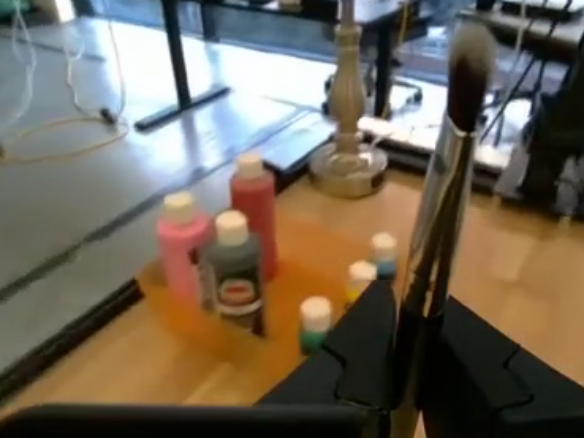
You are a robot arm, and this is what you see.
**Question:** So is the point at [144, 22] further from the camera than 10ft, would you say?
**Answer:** yes

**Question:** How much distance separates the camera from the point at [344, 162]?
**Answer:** 2.7ft

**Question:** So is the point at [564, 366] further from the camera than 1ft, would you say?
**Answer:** yes

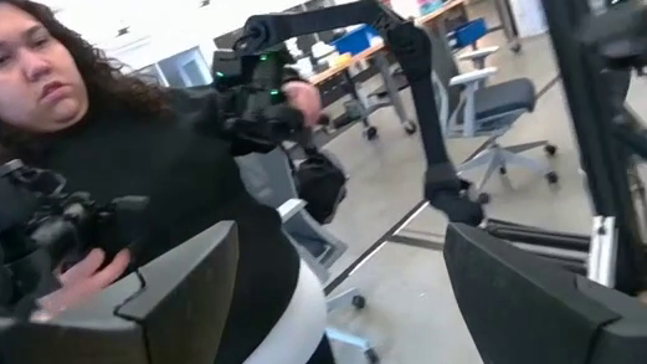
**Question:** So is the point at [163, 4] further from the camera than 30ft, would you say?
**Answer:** no

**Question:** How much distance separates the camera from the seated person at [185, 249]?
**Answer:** 0.3ft

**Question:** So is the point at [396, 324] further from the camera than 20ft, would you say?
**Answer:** no

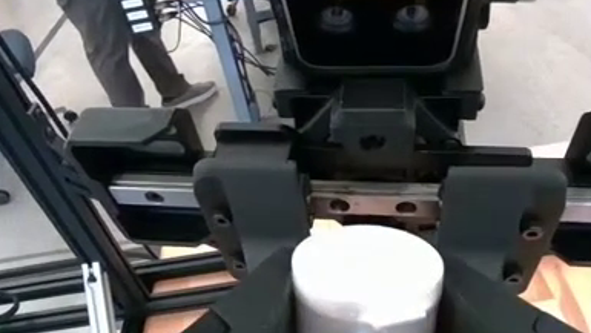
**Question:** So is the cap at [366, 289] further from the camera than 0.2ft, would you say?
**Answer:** yes

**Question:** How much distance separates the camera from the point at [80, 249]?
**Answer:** 1.8ft

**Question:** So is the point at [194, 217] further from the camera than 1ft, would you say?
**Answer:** no

